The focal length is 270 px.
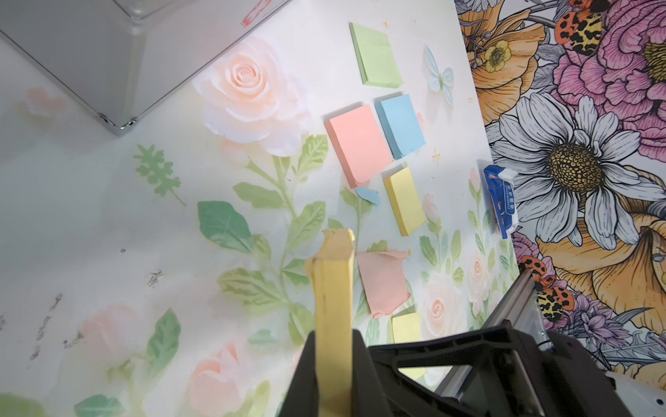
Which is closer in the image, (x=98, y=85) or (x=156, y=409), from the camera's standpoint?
(x=98, y=85)

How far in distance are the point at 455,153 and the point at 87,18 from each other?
0.513 m

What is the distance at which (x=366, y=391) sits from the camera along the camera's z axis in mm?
69

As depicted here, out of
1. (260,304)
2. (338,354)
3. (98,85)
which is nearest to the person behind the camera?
(338,354)

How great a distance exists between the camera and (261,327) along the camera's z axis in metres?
0.228

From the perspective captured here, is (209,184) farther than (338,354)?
Yes

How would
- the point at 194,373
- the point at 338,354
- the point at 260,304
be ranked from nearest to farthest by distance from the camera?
1. the point at 338,354
2. the point at 194,373
3. the point at 260,304

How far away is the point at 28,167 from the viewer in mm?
154

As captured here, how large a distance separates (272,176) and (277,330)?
0.414 ft

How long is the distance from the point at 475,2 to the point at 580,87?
1.005 ft

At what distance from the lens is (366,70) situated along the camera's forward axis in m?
0.350

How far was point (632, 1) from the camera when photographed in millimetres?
456

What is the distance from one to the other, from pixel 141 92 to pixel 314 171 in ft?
0.525

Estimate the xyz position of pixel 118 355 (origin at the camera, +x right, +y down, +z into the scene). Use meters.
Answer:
(-0.130, 0.083, 0.171)

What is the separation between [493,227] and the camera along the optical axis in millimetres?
560

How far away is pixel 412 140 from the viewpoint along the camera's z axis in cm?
39.0

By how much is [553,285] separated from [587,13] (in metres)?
0.552

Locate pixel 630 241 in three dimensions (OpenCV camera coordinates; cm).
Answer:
(59.9, 6.2, 53.6)

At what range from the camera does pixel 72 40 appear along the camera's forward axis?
0.119 m

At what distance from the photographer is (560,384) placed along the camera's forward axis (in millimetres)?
124

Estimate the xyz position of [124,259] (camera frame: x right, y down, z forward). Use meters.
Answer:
(-0.133, 0.030, 0.177)

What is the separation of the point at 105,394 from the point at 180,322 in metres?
0.048

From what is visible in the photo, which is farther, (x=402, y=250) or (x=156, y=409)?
(x=402, y=250)
